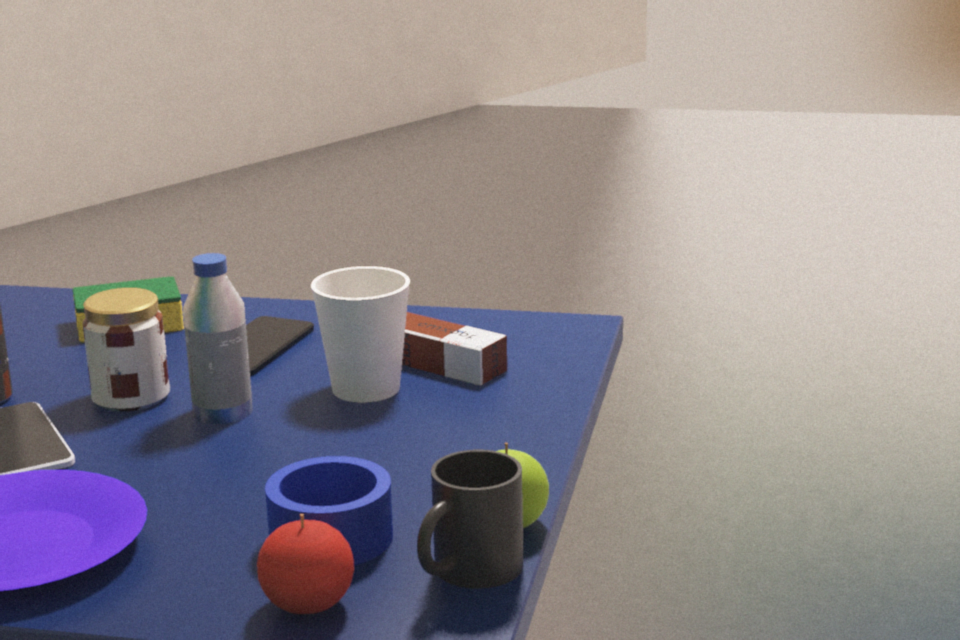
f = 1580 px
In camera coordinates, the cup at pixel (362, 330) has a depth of 1.45 m.
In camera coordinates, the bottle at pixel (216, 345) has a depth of 1.42 m.
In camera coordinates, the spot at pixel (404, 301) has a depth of 1.47 m.
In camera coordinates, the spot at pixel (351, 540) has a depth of 1.19 m.
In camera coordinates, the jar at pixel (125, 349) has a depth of 1.46 m.
